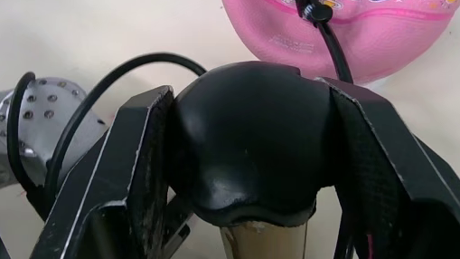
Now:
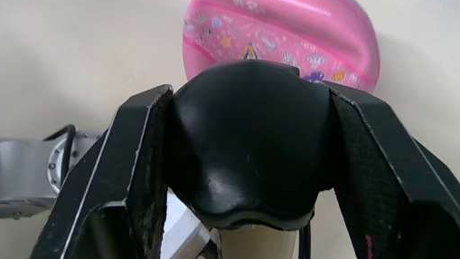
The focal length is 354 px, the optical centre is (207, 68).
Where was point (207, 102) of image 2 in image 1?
on the gripper
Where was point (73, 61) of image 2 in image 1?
[82, 32]
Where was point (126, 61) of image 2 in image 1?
[143, 24]
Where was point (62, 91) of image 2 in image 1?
[73, 63]
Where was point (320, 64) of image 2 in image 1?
out of view
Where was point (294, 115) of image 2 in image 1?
on the gripper
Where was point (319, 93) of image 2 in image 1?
on the gripper
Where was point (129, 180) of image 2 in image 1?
on the gripper
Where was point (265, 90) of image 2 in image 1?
on the gripper
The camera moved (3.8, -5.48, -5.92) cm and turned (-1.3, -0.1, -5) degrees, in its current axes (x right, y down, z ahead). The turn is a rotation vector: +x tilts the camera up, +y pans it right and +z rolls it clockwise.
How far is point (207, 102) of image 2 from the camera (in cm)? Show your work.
Same point in image 1: it moves with the camera, so can't triangulate
Estimated depth ≈ 8.2 cm
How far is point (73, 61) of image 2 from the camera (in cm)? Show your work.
Same point in image 1: (82, 32)
Lens distortion: small
Without the rotation = (82, 32) rotated by (1.3, 0.1, 5) degrees = (86, 13)
Parallax in y = 13 − 61 = -48 px
Pixels from centre = 13 − 68 = -55 px
Depth = (focal length × move down − pixels from centre × move ahead) / parallax = (354 × (-5.48) − (-55) × (-5.92)) / (-48) = (-1939.92 − 325.6) / (-48) = -2265.52 / (-48) = 47.2 cm
